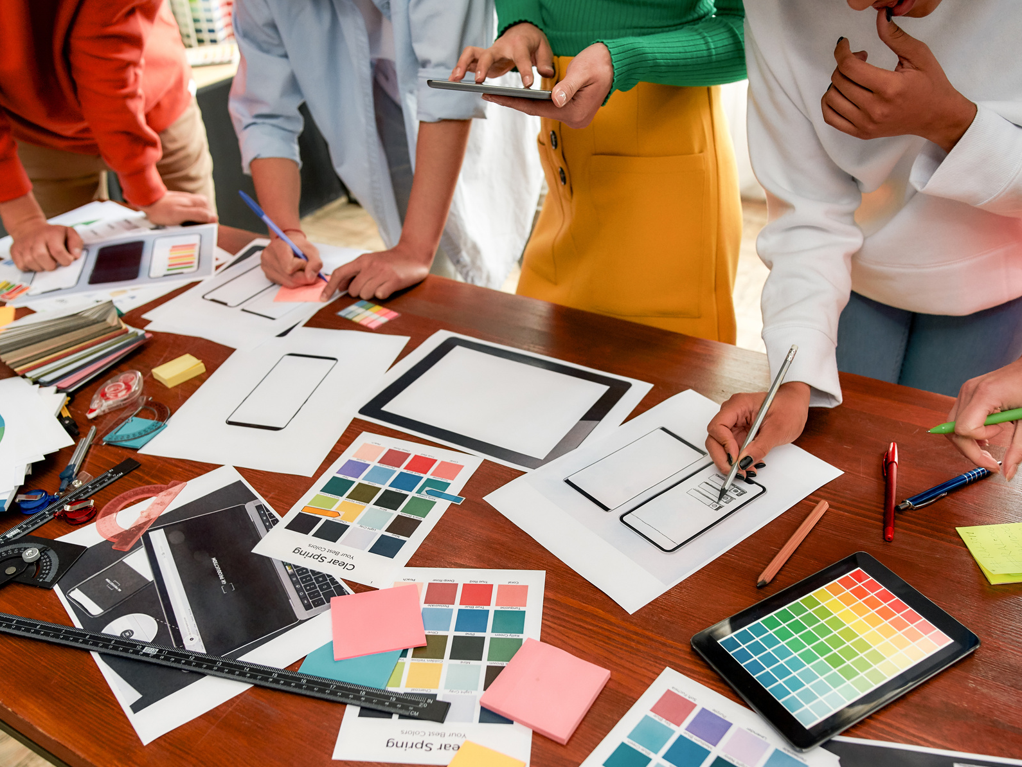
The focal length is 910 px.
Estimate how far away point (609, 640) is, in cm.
74.0
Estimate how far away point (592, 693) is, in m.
0.698
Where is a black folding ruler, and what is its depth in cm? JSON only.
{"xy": [58, 561], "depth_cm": 84.3}
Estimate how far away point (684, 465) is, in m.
0.907
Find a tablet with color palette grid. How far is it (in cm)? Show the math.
Location: (832, 649)
Edges: (716, 672), (960, 623)
Apparent size = √((960 - 716)² + (672 - 623)²) = 249 px
True size ≈ 19.7 cm
Depth = focal length × true size / apparent size = 910 × 19.7 / 249 = 72.0 cm
